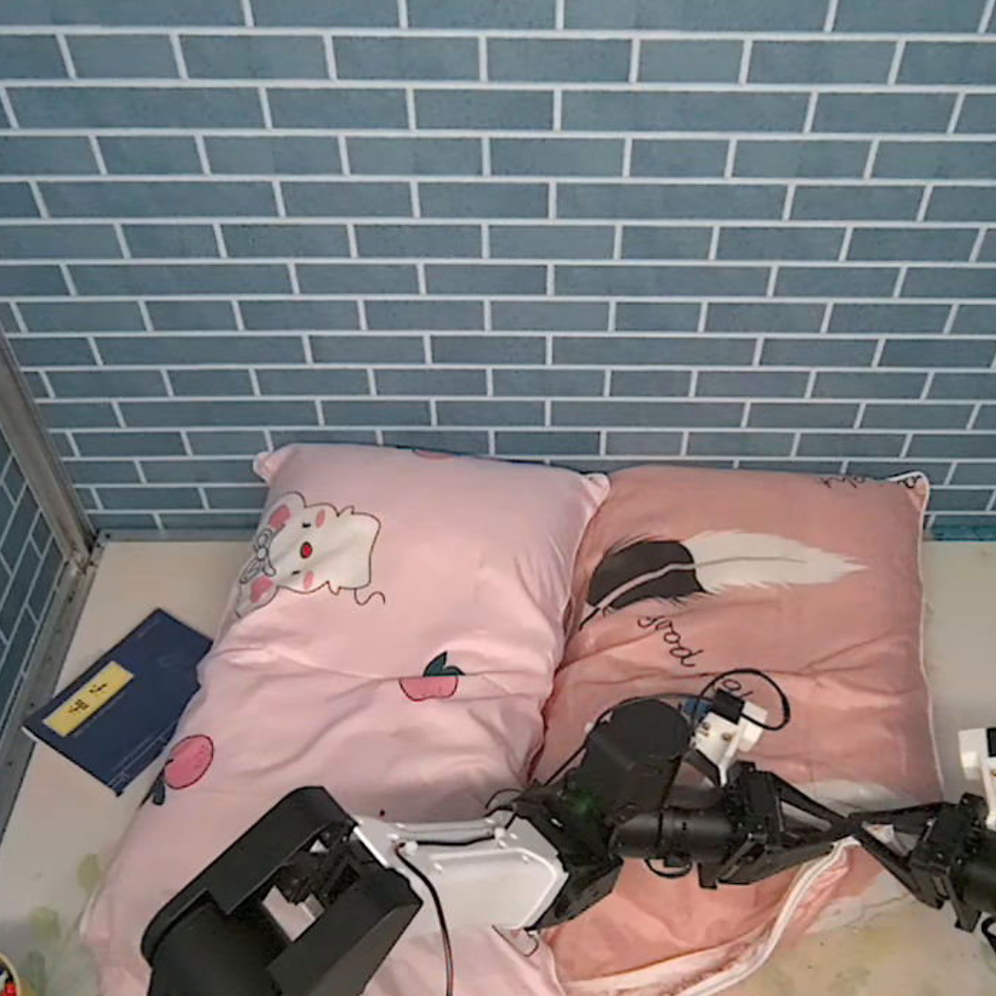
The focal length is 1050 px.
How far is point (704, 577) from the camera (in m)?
1.087
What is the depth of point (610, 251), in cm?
99.8
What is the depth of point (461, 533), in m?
1.058
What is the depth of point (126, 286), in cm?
102.2
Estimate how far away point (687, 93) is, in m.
0.886
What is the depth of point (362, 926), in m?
0.504
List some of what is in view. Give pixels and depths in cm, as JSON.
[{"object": "dark blue notebook", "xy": [123, 709], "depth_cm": 107.5}]
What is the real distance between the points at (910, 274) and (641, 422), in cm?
30.5
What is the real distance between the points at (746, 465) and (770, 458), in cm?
2.9
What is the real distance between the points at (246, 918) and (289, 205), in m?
0.688
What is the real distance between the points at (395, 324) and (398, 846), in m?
0.658
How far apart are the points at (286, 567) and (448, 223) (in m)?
0.359
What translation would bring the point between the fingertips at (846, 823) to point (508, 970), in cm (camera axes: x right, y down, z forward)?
-26.1, 11.6, 0.5
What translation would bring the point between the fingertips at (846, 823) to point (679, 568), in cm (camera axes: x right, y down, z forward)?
-9.4, -21.3, 27.3
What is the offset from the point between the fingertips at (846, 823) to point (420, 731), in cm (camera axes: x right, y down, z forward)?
-34.3, -6.0, 10.8
